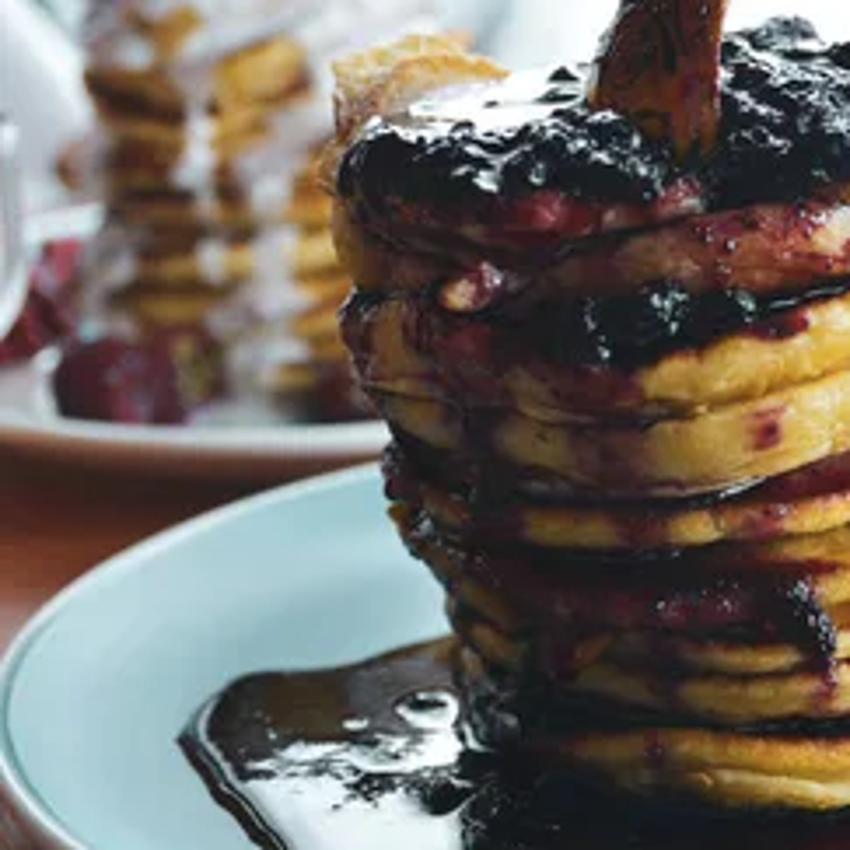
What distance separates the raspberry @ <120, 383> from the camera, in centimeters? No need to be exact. 78 cm
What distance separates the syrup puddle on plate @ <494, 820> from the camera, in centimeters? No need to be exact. 55 cm
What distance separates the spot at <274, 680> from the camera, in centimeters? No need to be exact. 61 cm
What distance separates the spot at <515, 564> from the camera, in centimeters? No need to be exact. 56 cm
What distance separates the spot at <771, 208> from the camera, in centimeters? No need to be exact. 53 cm
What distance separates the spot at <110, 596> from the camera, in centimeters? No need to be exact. 63 cm
